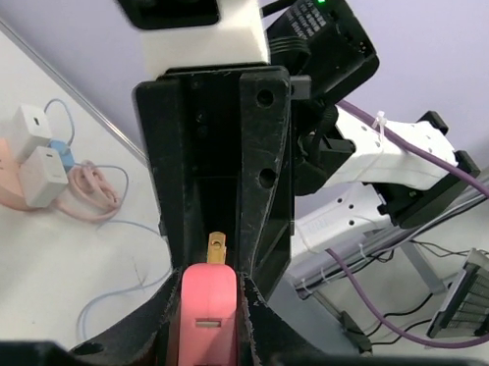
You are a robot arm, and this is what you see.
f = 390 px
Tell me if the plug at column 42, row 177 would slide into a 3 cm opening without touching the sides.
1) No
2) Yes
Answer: 1
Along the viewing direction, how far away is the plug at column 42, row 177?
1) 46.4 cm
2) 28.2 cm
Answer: 1
